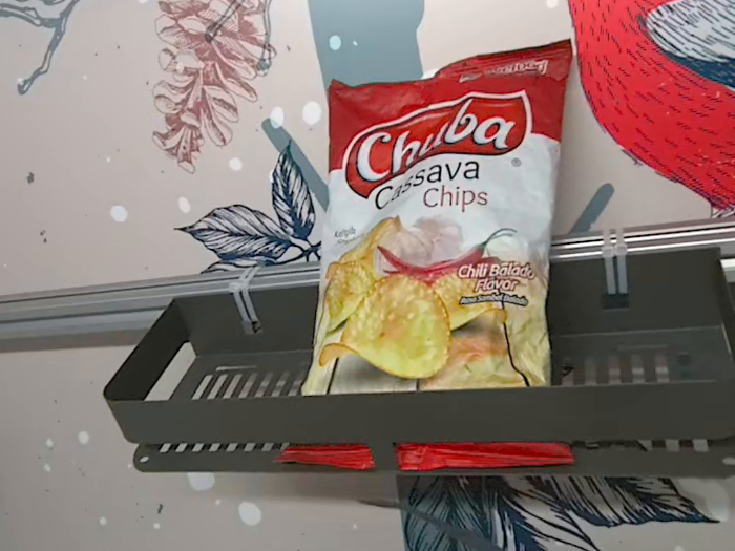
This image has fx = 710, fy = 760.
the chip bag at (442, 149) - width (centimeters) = 15.9
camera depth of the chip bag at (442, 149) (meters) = 0.474
